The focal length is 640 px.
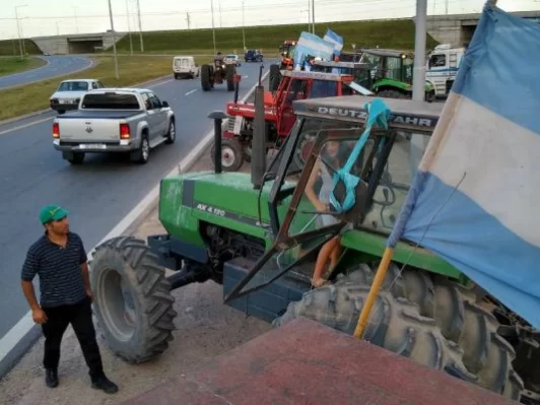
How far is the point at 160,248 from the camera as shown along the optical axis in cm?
651

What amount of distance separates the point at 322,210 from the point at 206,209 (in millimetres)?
1824

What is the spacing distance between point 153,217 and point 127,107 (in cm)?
696

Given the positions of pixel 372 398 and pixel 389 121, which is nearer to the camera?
pixel 372 398

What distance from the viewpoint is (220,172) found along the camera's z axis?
6.13 metres

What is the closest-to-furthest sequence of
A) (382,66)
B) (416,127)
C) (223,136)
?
1. (416,127)
2. (223,136)
3. (382,66)

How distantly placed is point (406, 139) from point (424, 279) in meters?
0.86

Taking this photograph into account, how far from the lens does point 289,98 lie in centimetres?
1528

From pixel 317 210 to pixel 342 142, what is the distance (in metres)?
0.58

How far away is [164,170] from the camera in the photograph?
1512 cm

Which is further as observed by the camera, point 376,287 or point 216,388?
point 376,287

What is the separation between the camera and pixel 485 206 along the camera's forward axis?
275cm

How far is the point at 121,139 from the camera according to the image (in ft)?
49.7

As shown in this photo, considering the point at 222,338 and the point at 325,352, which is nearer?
the point at 325,352

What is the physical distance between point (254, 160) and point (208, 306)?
3135 millimetres

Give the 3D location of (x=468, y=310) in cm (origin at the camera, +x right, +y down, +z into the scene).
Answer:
(117, 64, 374)

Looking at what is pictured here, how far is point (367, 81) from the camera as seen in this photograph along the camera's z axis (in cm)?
2202

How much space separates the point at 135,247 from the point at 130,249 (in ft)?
0.19

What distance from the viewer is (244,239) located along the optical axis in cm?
569

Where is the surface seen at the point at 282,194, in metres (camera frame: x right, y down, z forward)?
(0.09, -0.06, 4.37)

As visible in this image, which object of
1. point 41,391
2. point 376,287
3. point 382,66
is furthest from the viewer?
point 382,66

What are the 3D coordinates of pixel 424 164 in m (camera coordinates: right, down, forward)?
(0.70, -0.17, 2.88)

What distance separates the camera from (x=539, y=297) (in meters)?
2.62
